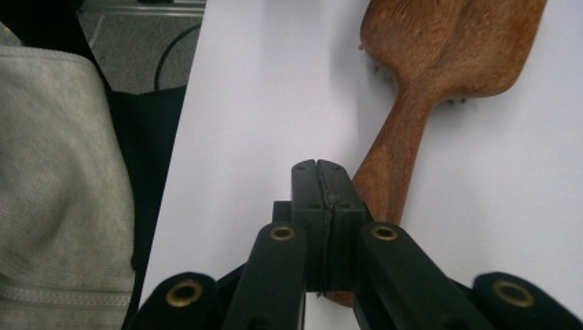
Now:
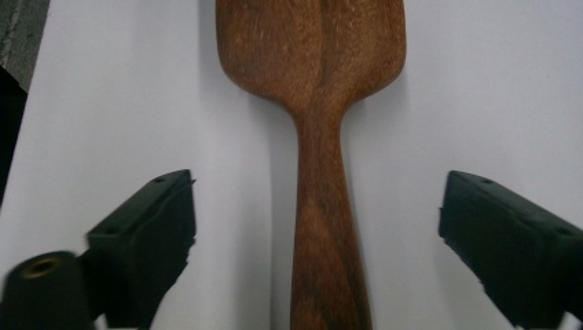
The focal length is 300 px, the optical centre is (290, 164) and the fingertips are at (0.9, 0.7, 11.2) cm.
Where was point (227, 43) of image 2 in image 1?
[373, 14]
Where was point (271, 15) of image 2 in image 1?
[417, 6]
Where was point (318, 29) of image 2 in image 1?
[450, 27]
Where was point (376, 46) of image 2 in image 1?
[493, 57]
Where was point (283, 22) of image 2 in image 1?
[424, 13]
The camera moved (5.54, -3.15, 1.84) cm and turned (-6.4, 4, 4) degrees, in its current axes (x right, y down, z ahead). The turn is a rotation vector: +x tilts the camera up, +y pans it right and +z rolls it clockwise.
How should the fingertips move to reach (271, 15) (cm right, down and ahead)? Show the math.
In image 1: (417, 6)
Lens distortion: small
Corrected for the turn = (417, 6) rotated by (6.4, -4, -4) degrees = (388, -43)
Shift in x = 388 - 271 = 117 px
Pixels from centre = 388 - 290 = 98 px
Depth = (focal length × move right - pixels from centre × move ahead) / shift = (300 × 5.54 - 98 × 1.84) / 117 = (1662 - 180.32) / 117 = 1481.68 / 117 = 12.7 cm
Right of the camera = (x - centre x) × depth / focal length = (271 - 290) × 12.7 / 300 = -0.8 cm
Down from the camera = (y - centre y) × depth / focal length = (15 - 164) × 12.7 / 300 = -6.3 cm
Offset = (right, down, depth) - fingertips = (-0.8, -6.3, 12.7) - (0.9, 0.7, 11.2) = (-1.7, -7.0, 1.5) cm
If I closed now, would that point be between the fingertips? no
